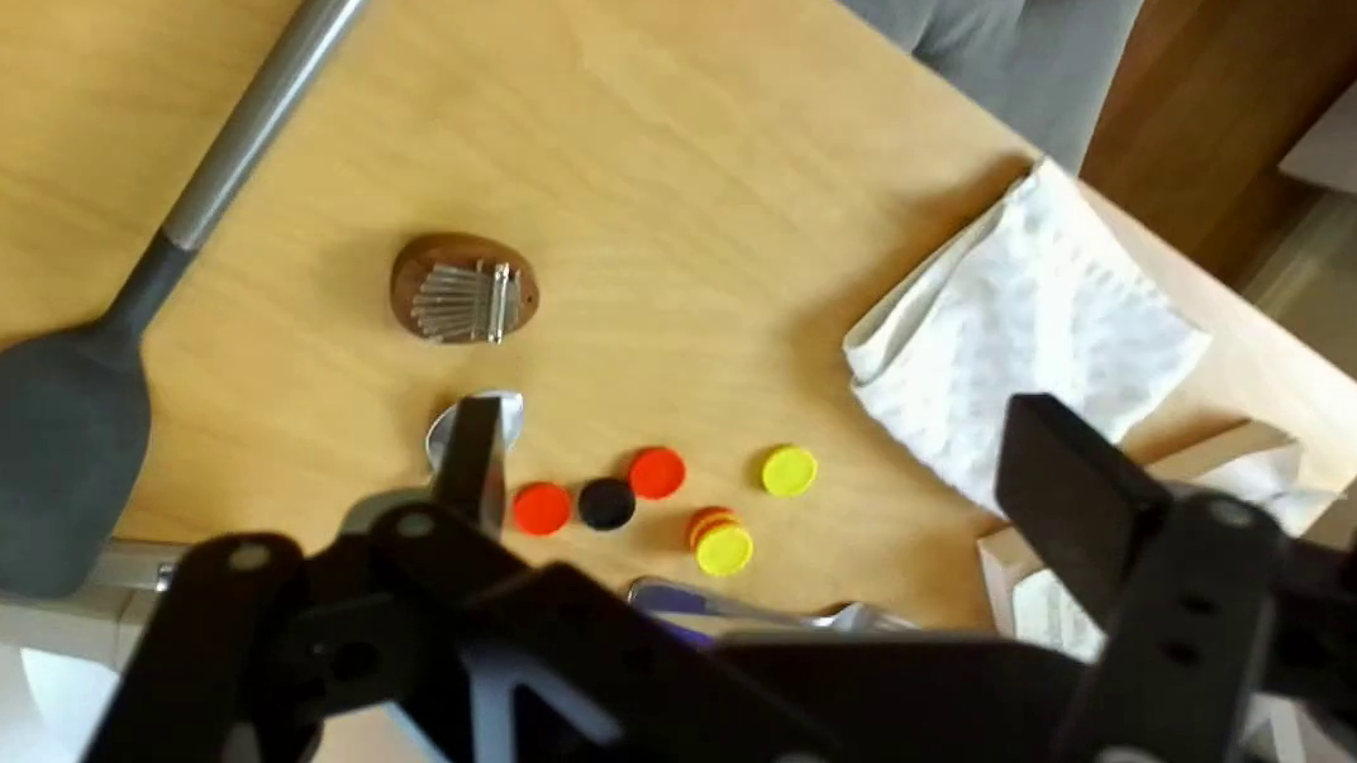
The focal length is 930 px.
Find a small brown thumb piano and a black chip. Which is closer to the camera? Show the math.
Small brown thumb piano: pixel (465, 289), depth ≈ 42.9 cm
Black chip: pixel (606, 504), depth ≈ 50.8 cm
Compare the depths: 42.9 < 50.8
Closer: small brown thumb piano
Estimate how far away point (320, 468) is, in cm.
47.7
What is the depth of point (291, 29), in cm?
37.5
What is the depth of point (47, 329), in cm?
42.2
